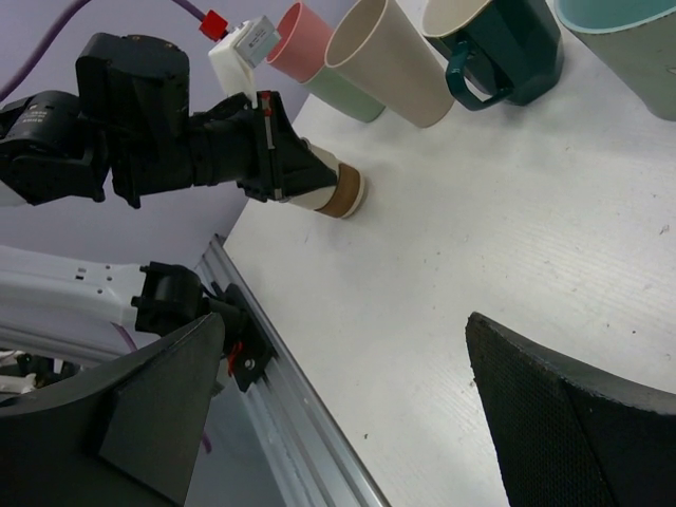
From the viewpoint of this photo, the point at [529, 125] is 0.36 metres away.
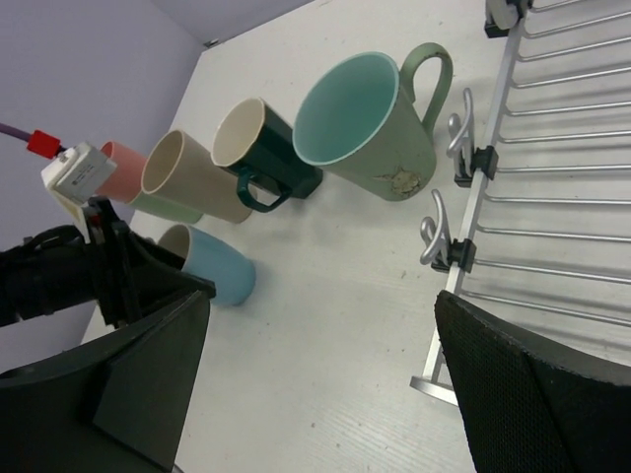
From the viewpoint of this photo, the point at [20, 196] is 0.68 metres away.
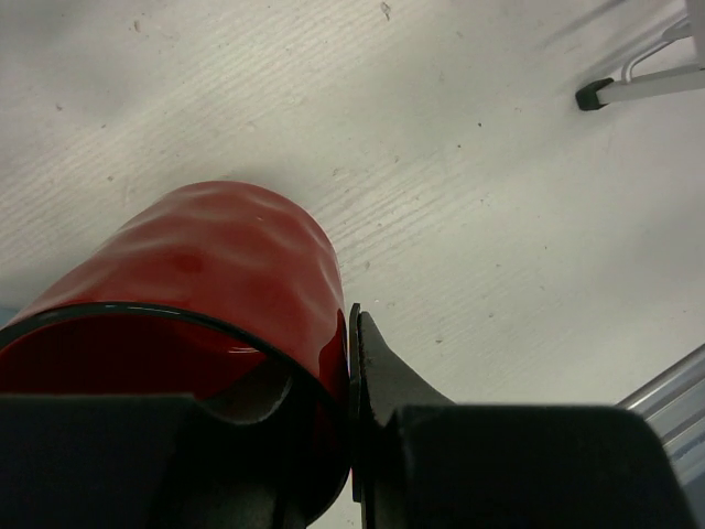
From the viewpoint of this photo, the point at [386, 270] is 0.22 metres away.
